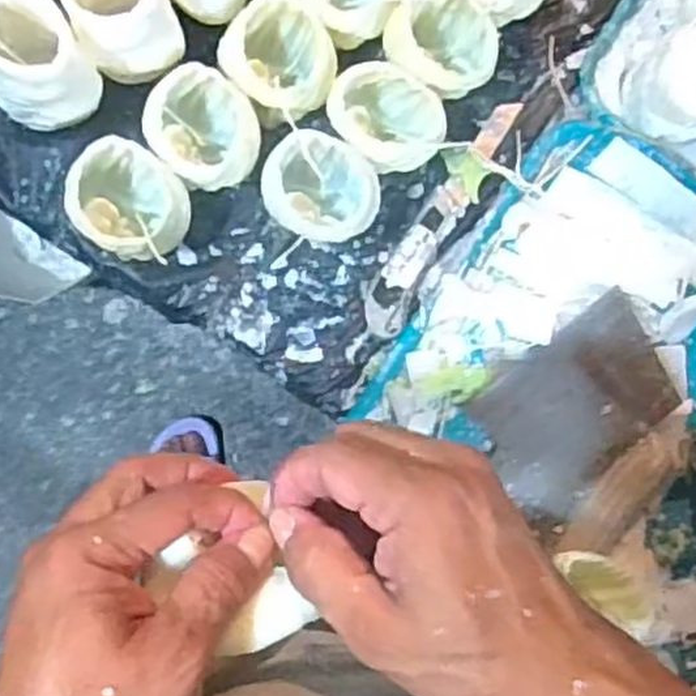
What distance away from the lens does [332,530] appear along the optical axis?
31.9 cm

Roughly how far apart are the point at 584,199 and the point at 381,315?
0.176 m

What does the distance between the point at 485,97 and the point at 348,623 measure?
46.2 cm

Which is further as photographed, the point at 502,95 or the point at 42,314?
the point at 42,314

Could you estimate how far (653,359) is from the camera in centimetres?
62.3

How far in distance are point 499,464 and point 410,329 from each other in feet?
0.388

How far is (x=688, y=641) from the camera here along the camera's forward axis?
63.3 cm

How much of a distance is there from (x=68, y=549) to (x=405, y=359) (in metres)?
0.358

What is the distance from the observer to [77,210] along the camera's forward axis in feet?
1.795

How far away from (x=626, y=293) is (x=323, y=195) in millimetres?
233

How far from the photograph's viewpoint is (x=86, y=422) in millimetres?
1257

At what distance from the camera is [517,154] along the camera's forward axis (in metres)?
0.634

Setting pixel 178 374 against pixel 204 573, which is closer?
pixel 204 573

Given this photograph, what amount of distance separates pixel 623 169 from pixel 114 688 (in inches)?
20.34

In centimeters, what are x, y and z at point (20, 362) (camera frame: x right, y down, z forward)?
(-47.1, 2.0, 125.3)

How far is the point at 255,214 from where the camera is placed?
0.629 metres

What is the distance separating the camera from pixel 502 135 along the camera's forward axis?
647 mm

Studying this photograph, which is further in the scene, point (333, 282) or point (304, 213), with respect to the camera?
point (333, 282)

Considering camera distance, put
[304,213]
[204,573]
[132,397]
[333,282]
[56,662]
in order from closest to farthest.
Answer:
[56,662] < [204,573] < [304,213] < [333,282] < [132,397]

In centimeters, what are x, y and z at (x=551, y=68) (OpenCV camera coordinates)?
(15.4, -21.1, 65.1)

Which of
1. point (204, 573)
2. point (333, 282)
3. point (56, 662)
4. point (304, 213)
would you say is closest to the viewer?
point (56, 662)

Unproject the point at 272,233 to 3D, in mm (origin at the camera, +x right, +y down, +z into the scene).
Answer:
(-55, -83, 629)

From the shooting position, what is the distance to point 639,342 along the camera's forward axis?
62.3 centimetres
